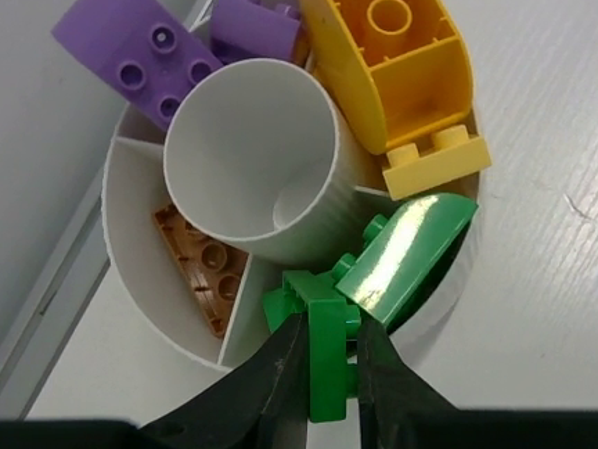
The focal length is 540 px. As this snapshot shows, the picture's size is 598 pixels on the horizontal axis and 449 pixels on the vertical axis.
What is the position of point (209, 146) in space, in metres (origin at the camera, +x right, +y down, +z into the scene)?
(-0.031, -0.028, 0.201)

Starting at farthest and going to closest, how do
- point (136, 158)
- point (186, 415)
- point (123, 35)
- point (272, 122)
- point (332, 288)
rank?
point (136, 158), point (272, 122), point (123, 35), point (332, 288), point (186, 415)

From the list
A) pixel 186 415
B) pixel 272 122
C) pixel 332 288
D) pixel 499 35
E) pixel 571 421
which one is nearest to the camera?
pixel 571 421

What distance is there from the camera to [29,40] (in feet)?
1.055

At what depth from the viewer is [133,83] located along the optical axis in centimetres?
18.6

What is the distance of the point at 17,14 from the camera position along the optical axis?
1.019ft

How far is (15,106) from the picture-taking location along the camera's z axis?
332 mm

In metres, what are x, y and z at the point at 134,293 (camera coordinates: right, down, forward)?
(-0.062, 0.027, 0.212)

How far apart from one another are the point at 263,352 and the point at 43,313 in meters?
0.298

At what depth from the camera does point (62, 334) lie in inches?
13.95

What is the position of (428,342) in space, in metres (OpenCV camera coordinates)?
(0.064, 0.058, 0.258)

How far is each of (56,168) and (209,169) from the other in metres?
0.204

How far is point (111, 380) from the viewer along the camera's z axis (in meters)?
0.315

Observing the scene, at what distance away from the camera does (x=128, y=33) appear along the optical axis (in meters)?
0.182

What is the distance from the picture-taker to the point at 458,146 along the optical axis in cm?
15.8

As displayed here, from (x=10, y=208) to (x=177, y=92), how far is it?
0.710ft

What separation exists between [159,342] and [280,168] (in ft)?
0.440

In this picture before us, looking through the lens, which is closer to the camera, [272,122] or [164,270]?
[272,122]

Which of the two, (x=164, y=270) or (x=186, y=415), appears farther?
(x=164, y=270)

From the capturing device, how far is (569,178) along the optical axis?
0.827 feet

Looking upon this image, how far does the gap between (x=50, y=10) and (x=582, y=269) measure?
31.3 cm
